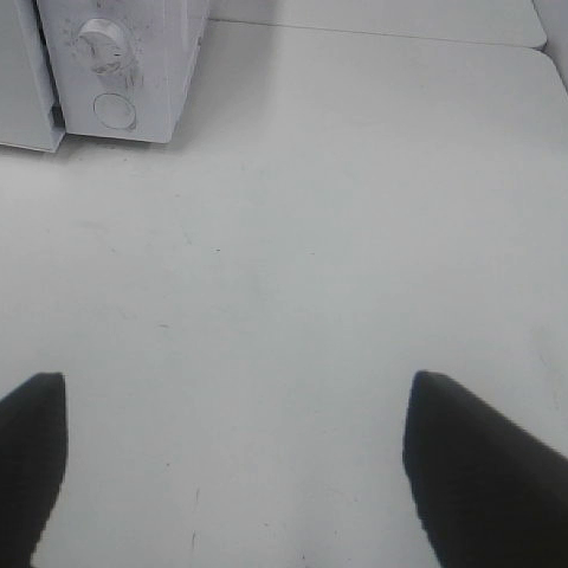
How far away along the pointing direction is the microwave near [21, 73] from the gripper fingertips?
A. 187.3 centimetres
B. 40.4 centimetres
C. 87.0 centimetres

B

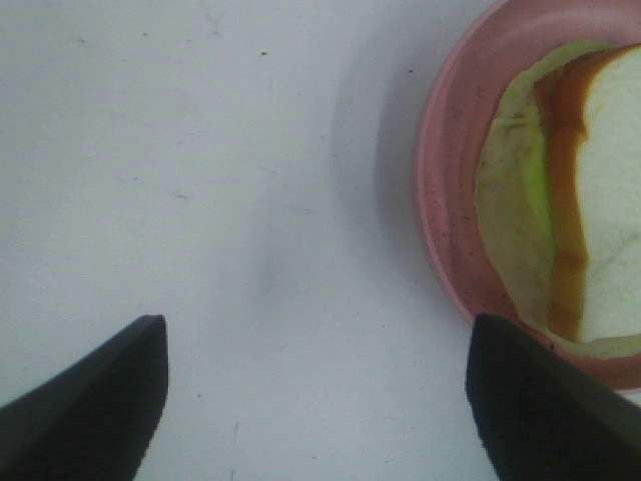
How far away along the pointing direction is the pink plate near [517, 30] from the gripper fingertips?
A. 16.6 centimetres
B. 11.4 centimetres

A

